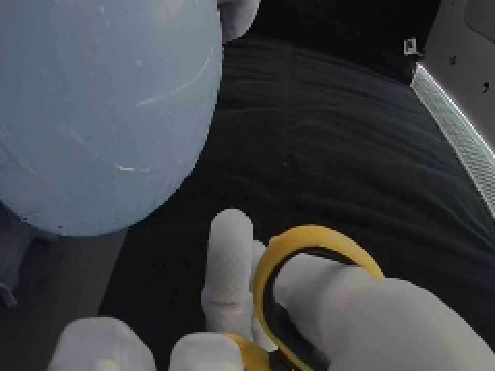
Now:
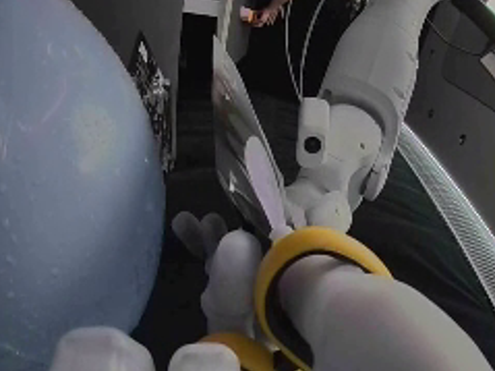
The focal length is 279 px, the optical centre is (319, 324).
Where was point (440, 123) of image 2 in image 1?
[462, 70]
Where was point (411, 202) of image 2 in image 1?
[430, 147]
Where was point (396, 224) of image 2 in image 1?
[416, 168]
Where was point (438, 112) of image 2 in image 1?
[460, 60]
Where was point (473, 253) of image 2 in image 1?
[494, 202]
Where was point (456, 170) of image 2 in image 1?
[477, 118]
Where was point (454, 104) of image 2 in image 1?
[476, 52]
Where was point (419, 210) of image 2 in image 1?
[439, 156]
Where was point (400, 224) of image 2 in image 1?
[420, 168]
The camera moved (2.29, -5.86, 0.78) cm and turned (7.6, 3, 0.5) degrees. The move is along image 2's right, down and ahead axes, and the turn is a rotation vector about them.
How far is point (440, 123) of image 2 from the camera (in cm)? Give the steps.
Same point in image 1: (462, 70)
Lens distortion: too large to triangulate
Depth ≈ 196.2 cm
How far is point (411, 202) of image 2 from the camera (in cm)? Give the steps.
Same point in image 1: (430, 147)
Lens distortion: too large to triangulate
Depth ≈ 186.0 cm
